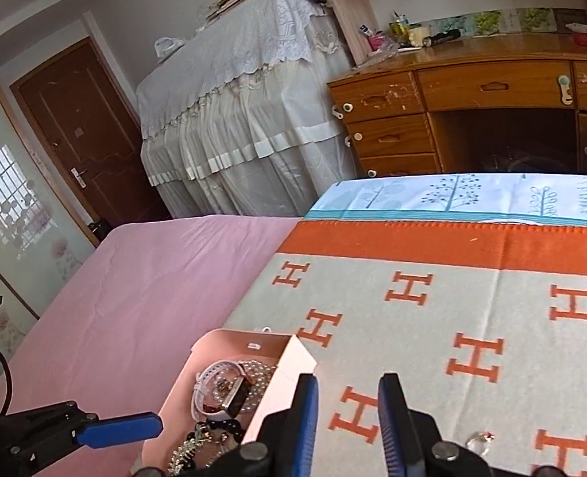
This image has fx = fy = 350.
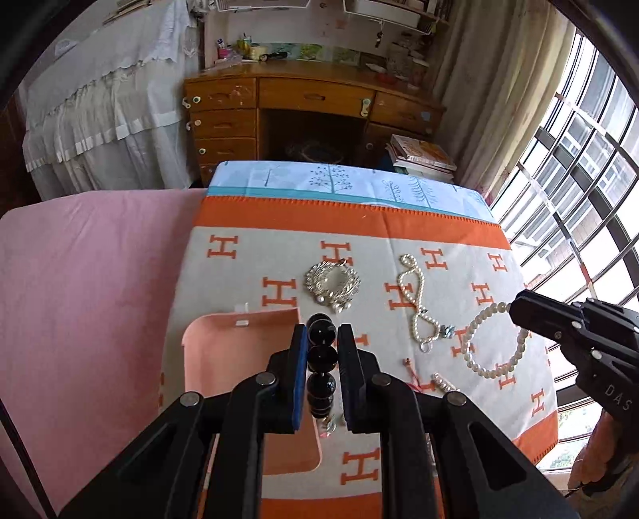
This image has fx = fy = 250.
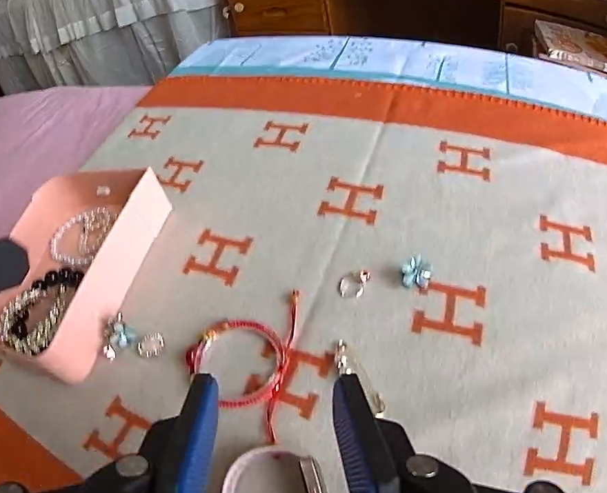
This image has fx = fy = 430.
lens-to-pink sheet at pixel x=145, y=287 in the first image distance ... 101.3 cm
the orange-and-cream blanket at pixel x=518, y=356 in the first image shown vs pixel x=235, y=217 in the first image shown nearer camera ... the orange-and-cream blanket at pixel x=518, y=356 in the first image shown
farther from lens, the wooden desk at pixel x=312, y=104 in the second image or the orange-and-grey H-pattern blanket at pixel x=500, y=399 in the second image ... the wooden desk
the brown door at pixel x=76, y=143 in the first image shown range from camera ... 267.1 cm
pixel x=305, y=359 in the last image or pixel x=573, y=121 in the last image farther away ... pixel x=573, y=121 in the last image
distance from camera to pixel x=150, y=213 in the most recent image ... 33.0 cm
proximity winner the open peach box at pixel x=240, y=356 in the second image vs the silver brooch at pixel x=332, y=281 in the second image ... the open peach box
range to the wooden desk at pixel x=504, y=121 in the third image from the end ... 108.0 cm
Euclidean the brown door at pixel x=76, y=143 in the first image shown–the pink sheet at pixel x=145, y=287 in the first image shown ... 248.2 cm
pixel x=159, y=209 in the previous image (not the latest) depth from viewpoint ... 53.4 cm
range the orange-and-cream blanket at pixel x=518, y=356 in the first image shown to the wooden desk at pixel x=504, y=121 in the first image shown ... 116.1 cm
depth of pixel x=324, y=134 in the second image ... 125.8 cm
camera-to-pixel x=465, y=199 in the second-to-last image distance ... 51.4 cm
